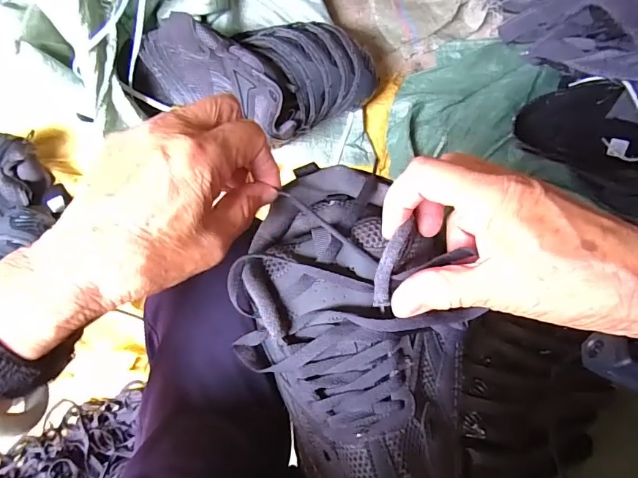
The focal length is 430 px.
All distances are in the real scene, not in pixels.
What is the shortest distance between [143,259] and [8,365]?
7.3 centimetres

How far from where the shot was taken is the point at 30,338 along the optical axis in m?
0.182

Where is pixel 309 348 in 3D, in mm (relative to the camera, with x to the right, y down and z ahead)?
(-6, 65, 248)

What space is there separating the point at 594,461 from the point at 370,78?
2.520 feet

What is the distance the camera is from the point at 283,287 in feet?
0.860

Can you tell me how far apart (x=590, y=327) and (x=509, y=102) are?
67.6cm

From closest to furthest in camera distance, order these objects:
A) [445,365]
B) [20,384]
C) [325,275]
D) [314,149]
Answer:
[20,384] < [325,275] < [445,365] < [314,149]

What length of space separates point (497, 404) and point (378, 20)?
2.310 feet

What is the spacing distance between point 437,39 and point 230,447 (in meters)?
0.781

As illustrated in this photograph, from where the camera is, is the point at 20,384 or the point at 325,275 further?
the point at 325,275

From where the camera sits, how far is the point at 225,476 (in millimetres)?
302

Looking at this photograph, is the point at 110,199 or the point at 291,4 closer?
the point at 110,199

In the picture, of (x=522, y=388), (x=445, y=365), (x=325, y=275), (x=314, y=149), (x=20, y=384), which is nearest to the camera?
(x=20, y=384)

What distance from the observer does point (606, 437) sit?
0.763 m

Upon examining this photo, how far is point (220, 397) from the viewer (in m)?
0.301

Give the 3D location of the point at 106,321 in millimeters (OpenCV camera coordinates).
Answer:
(-363, 142, 709)

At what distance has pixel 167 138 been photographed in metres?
0.203

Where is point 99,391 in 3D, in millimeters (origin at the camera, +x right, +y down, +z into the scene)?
(-384, 267, 724)

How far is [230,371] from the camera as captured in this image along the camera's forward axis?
30.6 cm

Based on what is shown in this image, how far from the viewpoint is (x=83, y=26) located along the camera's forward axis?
61.0cm

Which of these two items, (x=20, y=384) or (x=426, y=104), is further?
(x=426, y=104)

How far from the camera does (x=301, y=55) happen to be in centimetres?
65.2

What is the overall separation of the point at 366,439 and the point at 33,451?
28.38 inches
